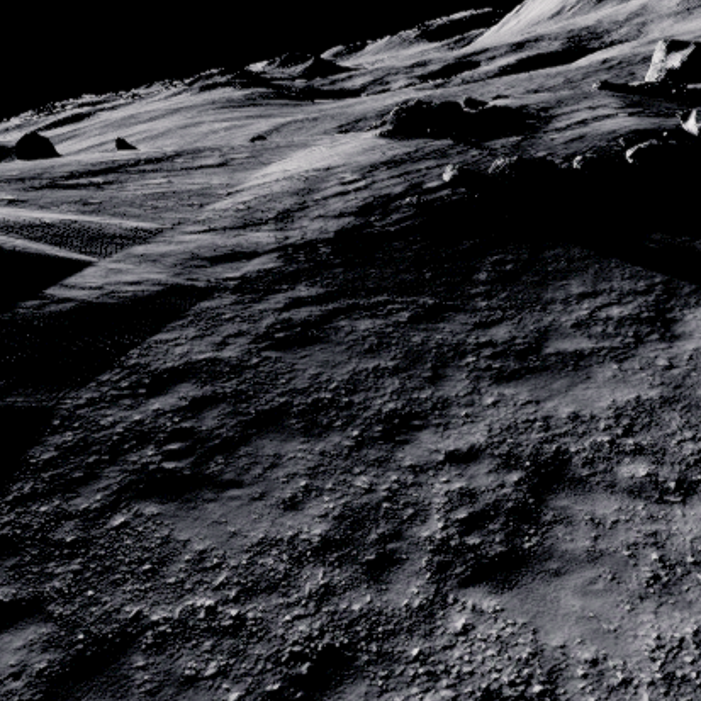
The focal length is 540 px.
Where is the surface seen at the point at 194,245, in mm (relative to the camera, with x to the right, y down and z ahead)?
(-4656, -3103, 15809)

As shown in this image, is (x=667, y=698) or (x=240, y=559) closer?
(x=667, y=698)

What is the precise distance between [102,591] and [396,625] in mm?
3177

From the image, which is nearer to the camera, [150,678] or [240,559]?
[150,678]

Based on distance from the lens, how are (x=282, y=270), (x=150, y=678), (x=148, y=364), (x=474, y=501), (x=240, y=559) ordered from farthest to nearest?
(x=282, y=270) > (x=148, y=364) > (x=474, y=501) > (x=240, y=559) > (x=150, y=678)

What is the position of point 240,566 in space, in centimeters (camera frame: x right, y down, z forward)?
(-127, 247, 604)

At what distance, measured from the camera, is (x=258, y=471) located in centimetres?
745

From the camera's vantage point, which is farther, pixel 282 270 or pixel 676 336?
pixel 282 270

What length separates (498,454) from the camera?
786cm

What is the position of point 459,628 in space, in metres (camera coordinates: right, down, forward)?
(1.08, 2.81, 5.50)

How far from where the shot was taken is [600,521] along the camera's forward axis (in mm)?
6714

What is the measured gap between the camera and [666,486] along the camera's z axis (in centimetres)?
719

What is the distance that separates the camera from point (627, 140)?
16926 millimetres

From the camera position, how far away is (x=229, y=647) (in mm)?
5190

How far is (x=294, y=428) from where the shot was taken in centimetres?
830

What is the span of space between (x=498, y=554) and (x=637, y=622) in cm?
142

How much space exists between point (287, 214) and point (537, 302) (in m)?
9.17

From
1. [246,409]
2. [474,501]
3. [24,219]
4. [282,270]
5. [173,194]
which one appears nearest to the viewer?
[474,501]

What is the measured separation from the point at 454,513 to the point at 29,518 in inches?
211

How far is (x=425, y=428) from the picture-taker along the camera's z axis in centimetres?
840

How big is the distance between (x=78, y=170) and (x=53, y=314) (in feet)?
64.0

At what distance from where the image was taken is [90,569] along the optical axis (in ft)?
19.2

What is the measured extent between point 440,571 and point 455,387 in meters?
3.81
